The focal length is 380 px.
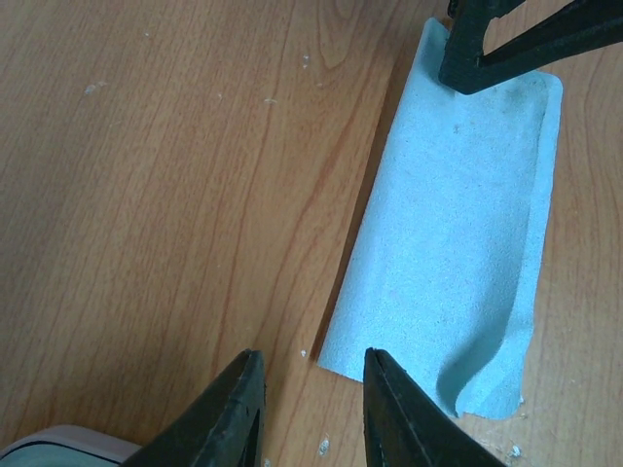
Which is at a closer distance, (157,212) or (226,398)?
(226,398)

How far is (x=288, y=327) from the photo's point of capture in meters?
0.129

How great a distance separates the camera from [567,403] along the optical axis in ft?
0.436

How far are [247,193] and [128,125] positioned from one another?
0.051 meters

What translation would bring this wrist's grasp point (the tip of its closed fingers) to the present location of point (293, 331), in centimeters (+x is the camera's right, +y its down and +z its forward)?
(-0.6, -0.2, 3.4)

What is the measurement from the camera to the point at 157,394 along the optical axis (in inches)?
4.72

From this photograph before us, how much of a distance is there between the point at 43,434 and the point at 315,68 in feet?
0.497

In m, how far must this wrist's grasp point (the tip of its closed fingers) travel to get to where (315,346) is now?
0.034

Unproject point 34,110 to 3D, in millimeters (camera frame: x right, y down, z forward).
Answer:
(-100, -45, 137)

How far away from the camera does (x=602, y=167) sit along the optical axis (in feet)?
0.516

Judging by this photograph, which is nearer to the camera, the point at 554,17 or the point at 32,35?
the point at 554,17

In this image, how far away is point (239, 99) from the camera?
147mm

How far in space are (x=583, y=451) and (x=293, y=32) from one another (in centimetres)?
19.0

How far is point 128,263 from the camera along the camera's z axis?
0.421 ft

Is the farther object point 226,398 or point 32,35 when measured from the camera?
point 32,35

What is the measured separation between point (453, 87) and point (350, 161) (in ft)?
0.162

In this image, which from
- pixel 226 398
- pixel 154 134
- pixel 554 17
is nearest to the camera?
pixel 226 398

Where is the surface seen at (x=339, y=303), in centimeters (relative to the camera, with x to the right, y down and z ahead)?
(1.1, 2.3, 13.0)

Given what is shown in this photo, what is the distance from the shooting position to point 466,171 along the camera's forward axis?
148 millimetres

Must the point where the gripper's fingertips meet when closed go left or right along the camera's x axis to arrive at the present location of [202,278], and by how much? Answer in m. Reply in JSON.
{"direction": "left", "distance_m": 0.037}

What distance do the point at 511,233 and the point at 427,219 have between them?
3.3cm

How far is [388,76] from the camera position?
15.6 centimetres

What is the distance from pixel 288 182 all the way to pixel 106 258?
68 mm

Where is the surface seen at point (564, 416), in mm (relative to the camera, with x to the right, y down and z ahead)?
(89, 64, 132)

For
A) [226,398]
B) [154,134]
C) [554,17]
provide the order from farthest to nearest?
1. [154,134]
2. [554,17]
3. [226,398]

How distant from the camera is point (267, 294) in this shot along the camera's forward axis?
0.131 meters

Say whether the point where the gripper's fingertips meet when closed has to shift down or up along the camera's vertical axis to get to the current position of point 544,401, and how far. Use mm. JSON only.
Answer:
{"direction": "down", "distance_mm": 24}
